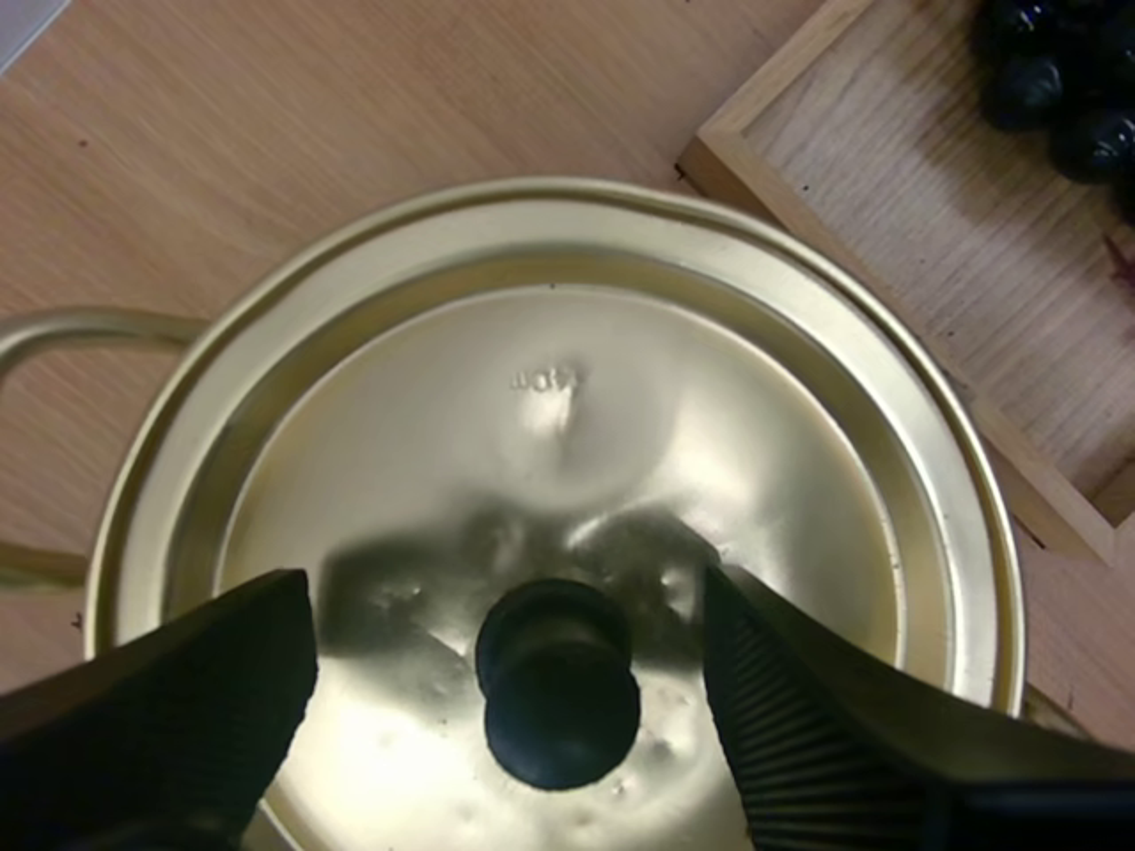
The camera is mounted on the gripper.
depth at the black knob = 9.8 centimetres
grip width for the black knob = 2.2 centimetres
